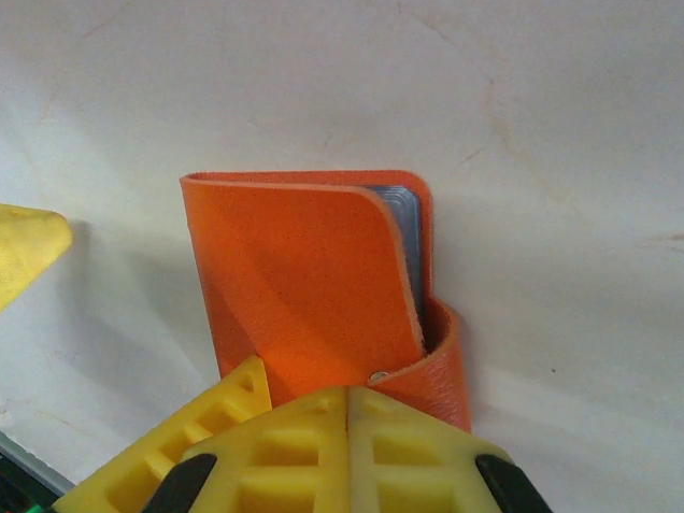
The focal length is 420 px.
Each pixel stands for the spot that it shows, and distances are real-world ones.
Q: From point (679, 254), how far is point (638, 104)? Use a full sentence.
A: Taking depth into account, point (679, 254) and point (638, 104) are 29 mm apart.
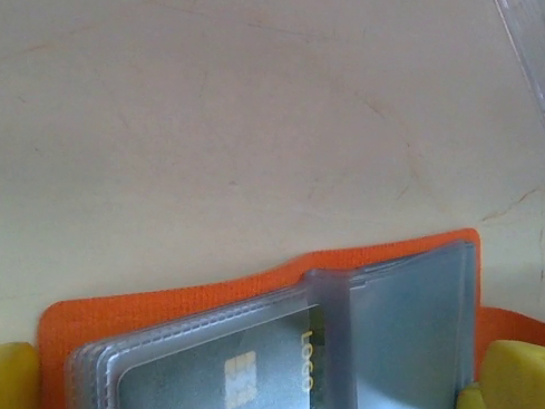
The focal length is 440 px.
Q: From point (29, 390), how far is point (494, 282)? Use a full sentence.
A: Taking depth into account, point (29, 390) and point (494, 282) are 155 mm apart.
